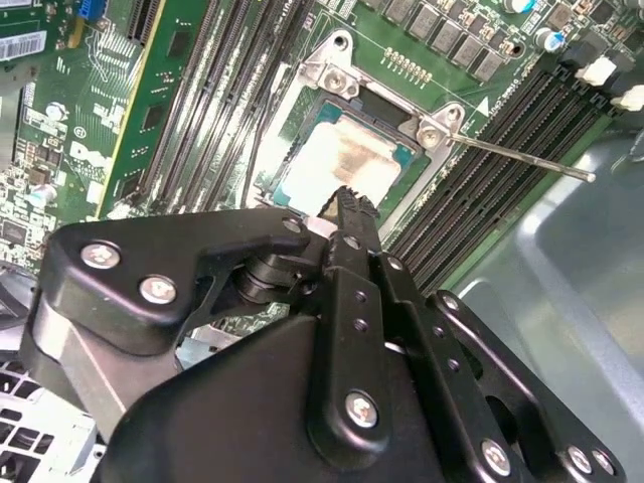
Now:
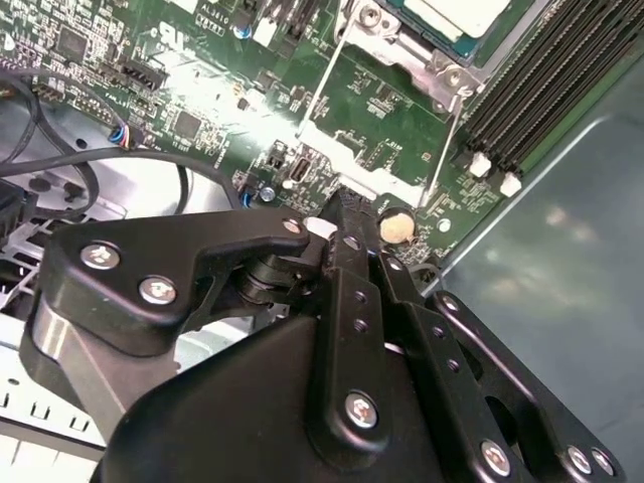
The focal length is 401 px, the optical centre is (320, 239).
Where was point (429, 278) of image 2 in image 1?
hidden
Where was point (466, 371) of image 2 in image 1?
on the gripper
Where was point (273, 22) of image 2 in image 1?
hidden
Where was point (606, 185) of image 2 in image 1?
hidden
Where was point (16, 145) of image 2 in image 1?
out of view
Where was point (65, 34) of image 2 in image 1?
[8, 226]
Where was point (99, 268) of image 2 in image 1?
on the gripper
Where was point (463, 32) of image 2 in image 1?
hidden
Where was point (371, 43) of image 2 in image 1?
hidden
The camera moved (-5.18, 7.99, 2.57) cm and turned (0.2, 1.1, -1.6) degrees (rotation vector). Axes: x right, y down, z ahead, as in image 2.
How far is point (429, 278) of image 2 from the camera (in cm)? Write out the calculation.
In image 1: hidden, so can't triangulate
Depth: about 23.9 cm
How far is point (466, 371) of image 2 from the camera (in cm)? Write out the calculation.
In image 1: it moves with the camera, so can't triangulate
Depth: about 8.5 cm
